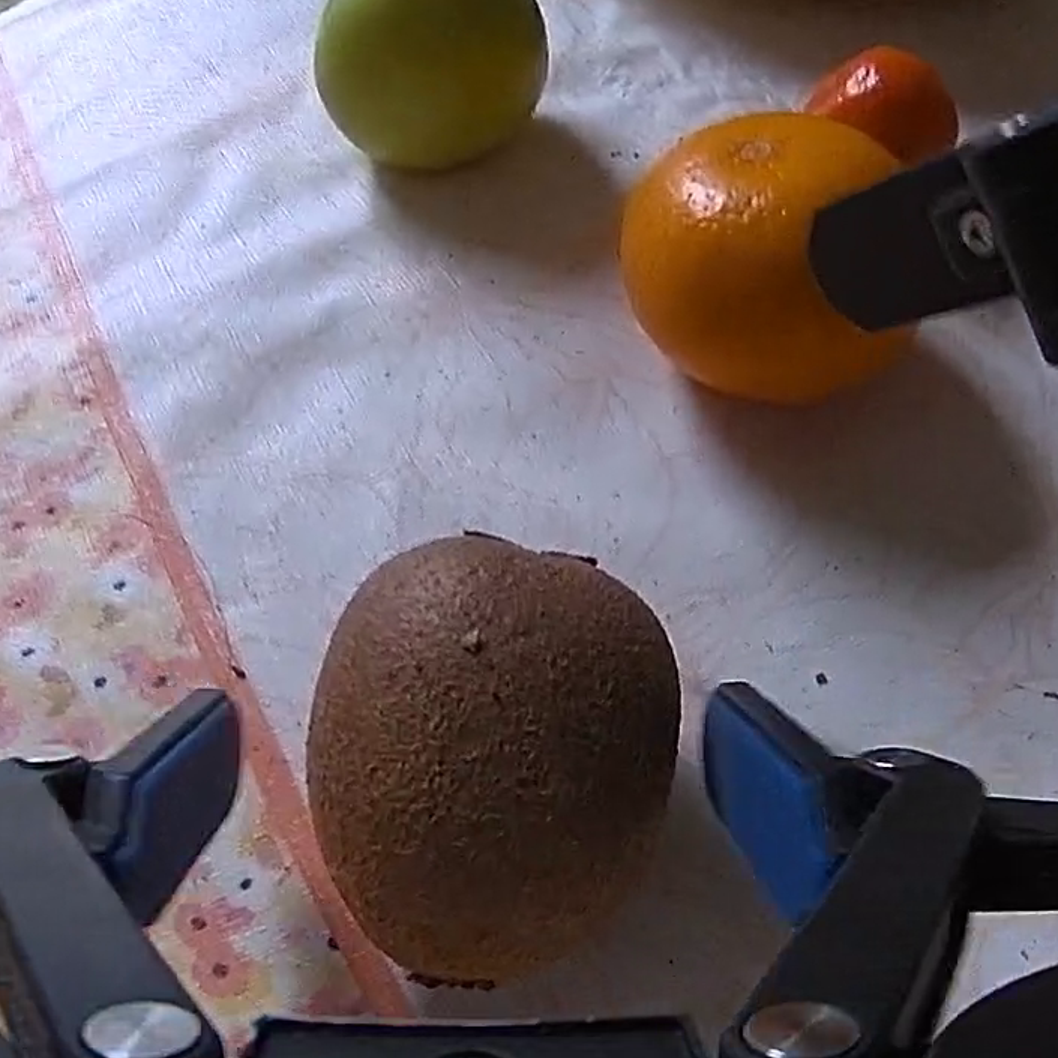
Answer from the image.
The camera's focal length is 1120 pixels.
[request] If you read the image row by row starting at the top edge, which of the kiwi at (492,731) or the orange at (718,224) comes up first?
A. the orange B. the kiwi
[reply] A. the orange
[request] A shout from the camera bounces off each object. Which of the kiwi or the orange at (718,224) sends its echo back quicker?
A. the kiwi B. the orange
[reply] A. the kiwi
[request] A crop window is centered on the kiwi. To re-center it on the orange at (718,224), which way should it slide, right or left?
A. left B. right
[reply] B. right
[request] If the camera may only move in a straight line, which of the orange at (718,224) or the kiwi is the shorter trip to bump?
A. the orange B. the kiwi
[reply] B. the kiwi
[request] Someone named the side of the orange at (718,224) that the kiwi is on and got it wrong. Which side did they name, right or left?
A. right B. left
[reply] A. right
